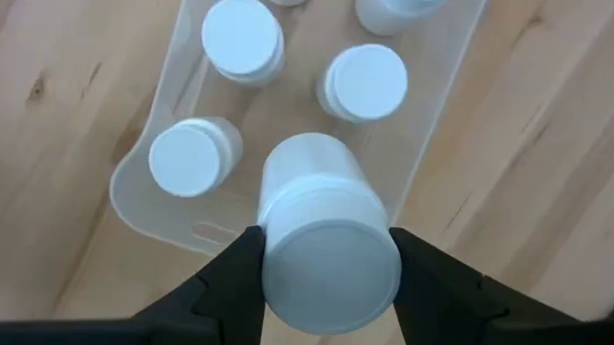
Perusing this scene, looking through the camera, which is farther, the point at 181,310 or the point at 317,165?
the point at 317,165

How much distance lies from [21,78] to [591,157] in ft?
1.313

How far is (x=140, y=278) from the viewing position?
0.875 ft

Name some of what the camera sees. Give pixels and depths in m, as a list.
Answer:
- basket [153, 199]: 0.257 m

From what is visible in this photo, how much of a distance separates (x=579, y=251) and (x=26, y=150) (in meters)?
0.408

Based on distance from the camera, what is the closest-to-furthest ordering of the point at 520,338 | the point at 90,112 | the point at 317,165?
the point at 520,338
the point at 317,165
the point at 90,112

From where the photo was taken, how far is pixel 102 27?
9.34 inches

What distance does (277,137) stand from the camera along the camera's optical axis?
0.840 feet

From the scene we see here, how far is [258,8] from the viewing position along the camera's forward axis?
0.170 meters

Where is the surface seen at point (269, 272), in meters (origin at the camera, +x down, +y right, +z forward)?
(0.025, -0.009, 0.091)

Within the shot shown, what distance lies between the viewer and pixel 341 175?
0.110 meters

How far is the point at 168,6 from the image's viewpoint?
0.238 meters

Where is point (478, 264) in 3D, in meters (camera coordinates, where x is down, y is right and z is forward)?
(0.070, 0.129, 0.281)

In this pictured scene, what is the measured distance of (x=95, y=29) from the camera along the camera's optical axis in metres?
0.237

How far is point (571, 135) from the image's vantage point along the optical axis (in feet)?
0.880

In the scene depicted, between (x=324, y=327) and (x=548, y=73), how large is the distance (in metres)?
0.255

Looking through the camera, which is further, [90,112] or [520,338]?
[90,112]

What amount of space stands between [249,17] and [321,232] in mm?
122
